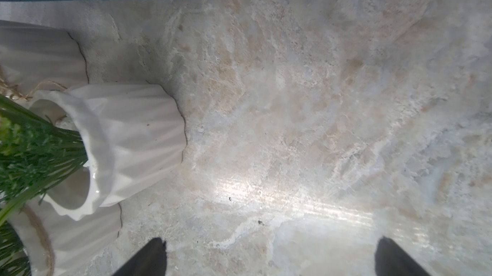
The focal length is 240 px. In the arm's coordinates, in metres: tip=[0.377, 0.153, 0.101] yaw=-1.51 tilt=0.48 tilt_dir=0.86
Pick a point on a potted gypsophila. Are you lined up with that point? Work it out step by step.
Potted gypsophila: at (47, 249)
Spot straight below the gripper: (322, 168)
Error right in the image ≈ -0.233 m
Error up in the image ≈ -0.080 m
Image right, in the arm's axes = (cos(yaw), sin(yaw)) = (cos(-1.51), sin(-1.51)) = (0.061, -0.998)
Image up, in the arm's axes = (-sin(yaw), cos(yaw)) = (0.998, 0.061)
Move = error right * image right + error up * image up = -0.233 * (0.061, -0.998) + (-0.080) * (0.998, 0.061) = (-0.094, 0.228) m
Goal = tip + move = (0.377, 0.153) + (-0.094, 0.228) = (0.283, 0.381) m
Distance to move = sqrt((-0.094)^2 + 0.228^2) = 0.247 m
Lined up (within 0.02 m)? 0.247 >= 0.02, so no
